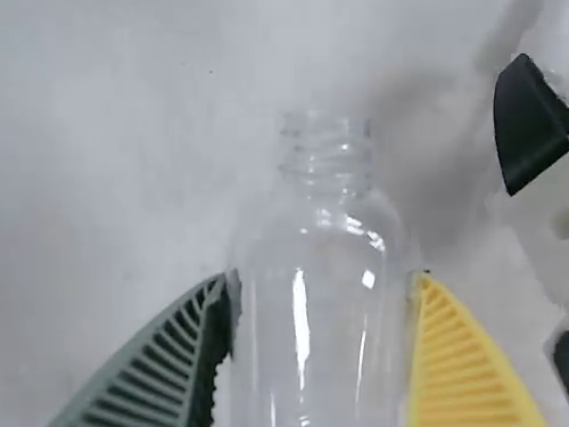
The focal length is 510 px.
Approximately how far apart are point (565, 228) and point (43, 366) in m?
0.230

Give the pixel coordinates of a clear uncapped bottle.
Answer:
(321,312)

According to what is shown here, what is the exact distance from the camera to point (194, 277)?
24.1cm

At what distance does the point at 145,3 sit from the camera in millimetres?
226

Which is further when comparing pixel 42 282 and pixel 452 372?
pixel 42 282

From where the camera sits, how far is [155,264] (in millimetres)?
241

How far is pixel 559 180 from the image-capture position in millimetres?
145

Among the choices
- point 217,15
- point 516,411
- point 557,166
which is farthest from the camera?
point 217,15

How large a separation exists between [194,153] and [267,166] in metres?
0.034

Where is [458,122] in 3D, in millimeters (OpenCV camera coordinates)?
(79, -41, 232)

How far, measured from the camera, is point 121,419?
83mm

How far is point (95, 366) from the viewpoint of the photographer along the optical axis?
0.248m

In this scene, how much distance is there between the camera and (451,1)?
0.226 meters

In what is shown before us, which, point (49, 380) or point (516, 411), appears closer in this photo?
point (516, 411)

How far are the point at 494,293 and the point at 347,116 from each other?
0.108m

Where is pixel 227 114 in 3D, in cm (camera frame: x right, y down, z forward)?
(-2.6, -4.5, 23.2)

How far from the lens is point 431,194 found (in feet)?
0.775
